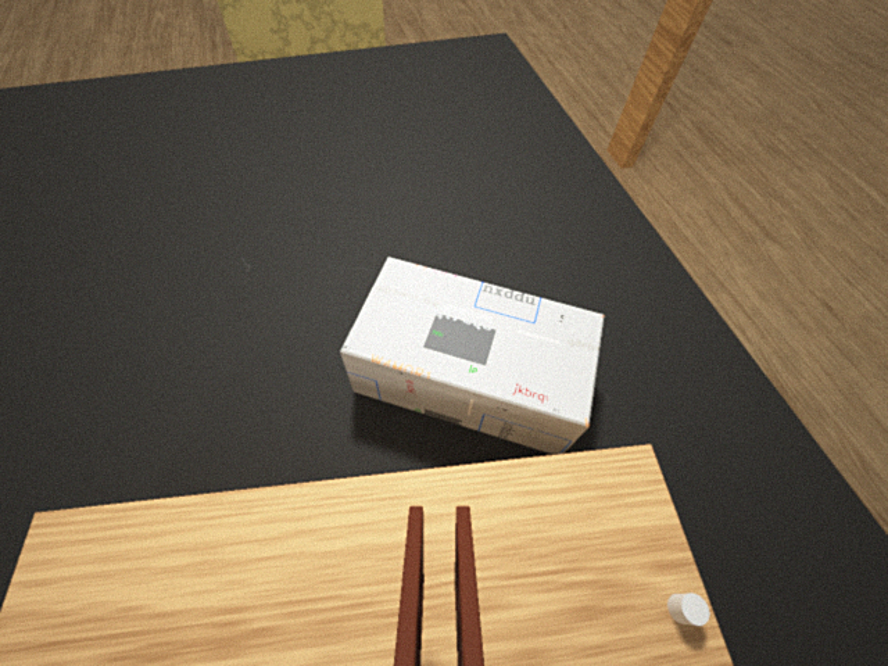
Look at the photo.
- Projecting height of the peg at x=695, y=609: 8 mm
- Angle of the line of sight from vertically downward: 32 degrees
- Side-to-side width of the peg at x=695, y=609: 7 mm
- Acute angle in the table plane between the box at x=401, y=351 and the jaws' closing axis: 18 degrees
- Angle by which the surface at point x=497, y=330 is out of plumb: 90 degrees
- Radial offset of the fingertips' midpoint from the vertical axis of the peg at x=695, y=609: 70 mm
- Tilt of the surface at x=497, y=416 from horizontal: 90 degrees
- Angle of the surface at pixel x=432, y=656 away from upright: 90 degrees
